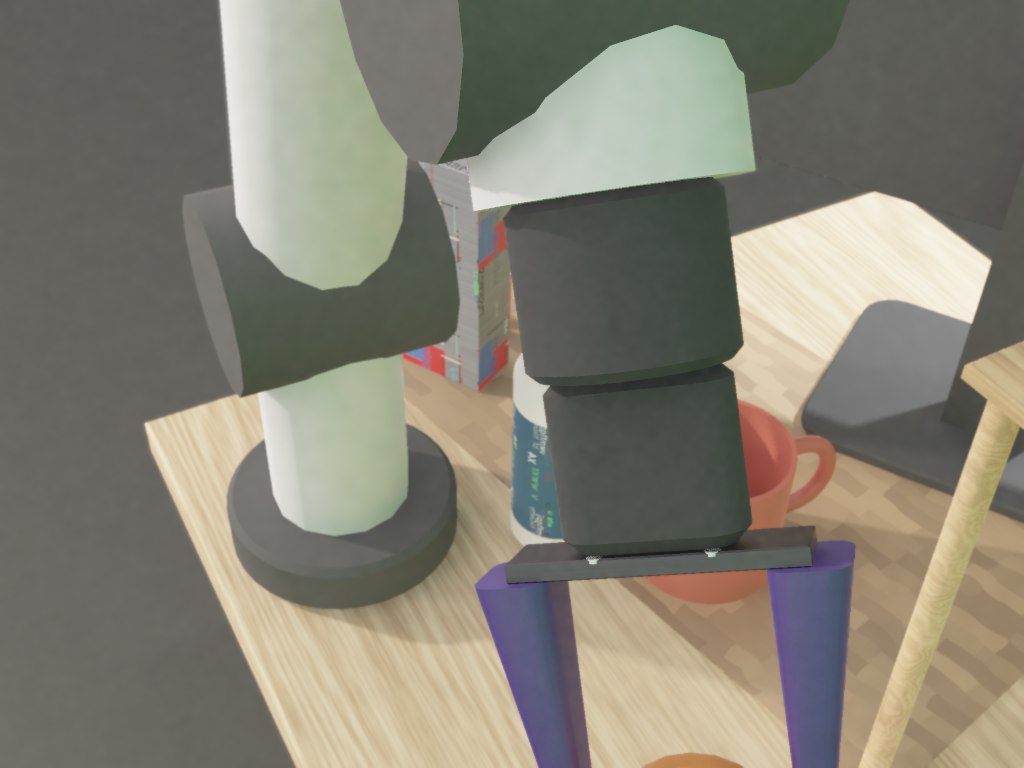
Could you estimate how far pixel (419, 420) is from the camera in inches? Looks like 33.8 inches.
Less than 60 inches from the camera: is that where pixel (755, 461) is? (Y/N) Y
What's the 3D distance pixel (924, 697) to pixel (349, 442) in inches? Roughly 13.4 inches in a straight line.
